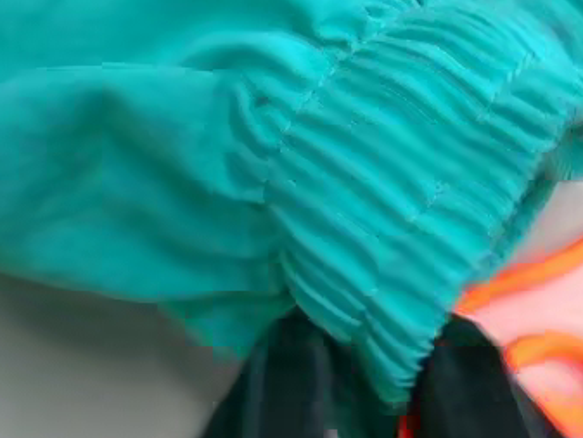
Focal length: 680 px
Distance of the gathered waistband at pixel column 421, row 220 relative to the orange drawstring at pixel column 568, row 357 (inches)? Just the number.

3

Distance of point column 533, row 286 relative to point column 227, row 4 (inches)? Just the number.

3

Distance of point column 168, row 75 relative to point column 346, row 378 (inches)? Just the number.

2

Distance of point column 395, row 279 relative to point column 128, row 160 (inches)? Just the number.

2

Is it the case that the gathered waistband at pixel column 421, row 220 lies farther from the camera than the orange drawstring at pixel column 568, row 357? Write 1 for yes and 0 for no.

0

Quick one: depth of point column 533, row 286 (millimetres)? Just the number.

147

